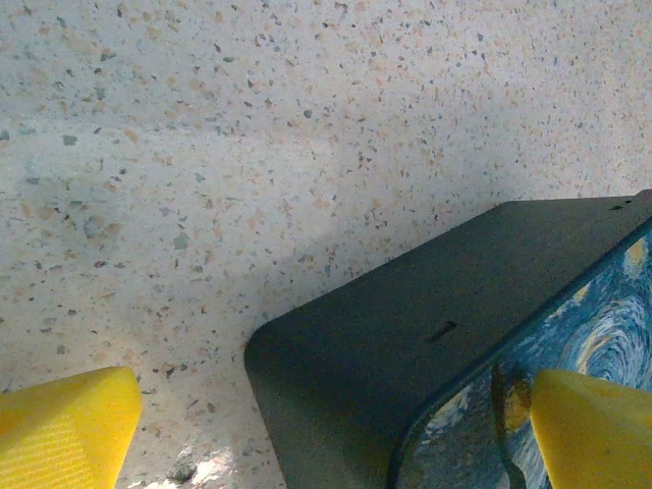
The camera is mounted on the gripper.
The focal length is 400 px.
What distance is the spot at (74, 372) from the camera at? Approx. 10.6 centimeters.
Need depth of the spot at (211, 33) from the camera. Approx. 12.1 centimeters.
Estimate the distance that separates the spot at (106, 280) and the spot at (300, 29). Approx. 10.4 centimeters.
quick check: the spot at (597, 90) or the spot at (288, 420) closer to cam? The spot at (288, 420).
